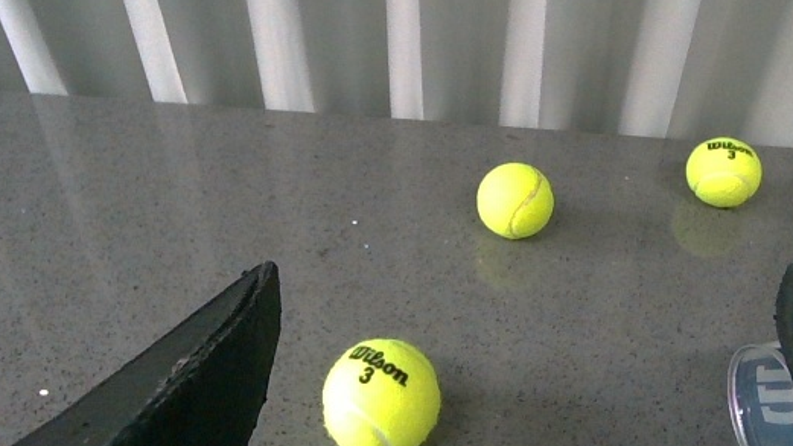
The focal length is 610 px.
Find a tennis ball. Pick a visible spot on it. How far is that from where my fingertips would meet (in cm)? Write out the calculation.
Where the fingertips would meet: at (521, 289), depth: about 10.2 cm
Tennis ball: at (382, 399), depth: about 33.0 cm
Forward = object depth - fingertip depth = 33.0 - 10.2 = 22.8 cm
Right of the fingertips: about -5.5 cm
Down from the fingertips: about 10.8 cm
Distance = sqrt(forward^2 + right^2 + down^2) = sqrt(22.8^2 + (-5.5)^2 + 10.8^2) = 25.8 cm
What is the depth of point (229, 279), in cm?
47.9
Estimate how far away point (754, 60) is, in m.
0.68
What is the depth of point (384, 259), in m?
0.51
